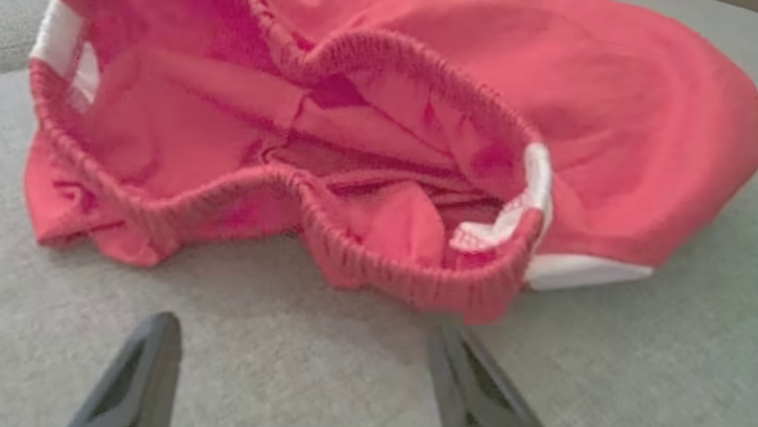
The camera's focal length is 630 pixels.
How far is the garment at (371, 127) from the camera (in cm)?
18.6
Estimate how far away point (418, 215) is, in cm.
18.3
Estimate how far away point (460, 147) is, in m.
0.192
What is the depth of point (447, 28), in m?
0.212
